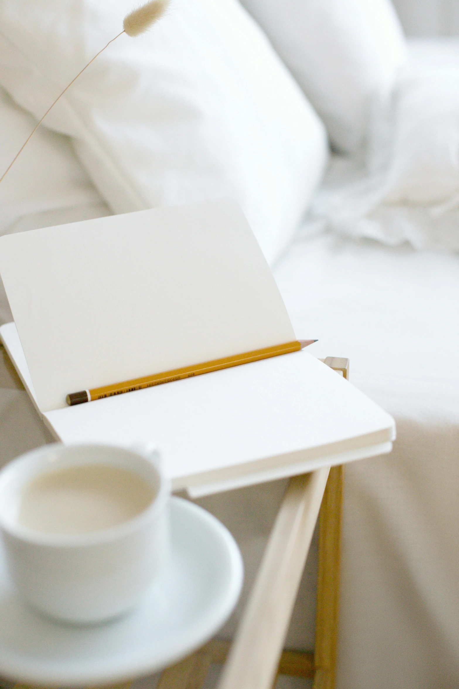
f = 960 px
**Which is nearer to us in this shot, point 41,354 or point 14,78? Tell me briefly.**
Point 41,354.

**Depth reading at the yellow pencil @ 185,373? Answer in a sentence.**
Its depth is about 62.6 centimetres.

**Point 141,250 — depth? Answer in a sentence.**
It's 65.4 centimetres away.

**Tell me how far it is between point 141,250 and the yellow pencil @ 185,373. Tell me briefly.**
Roughly 9.3 centimetres in a straight line.

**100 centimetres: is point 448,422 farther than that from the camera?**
no

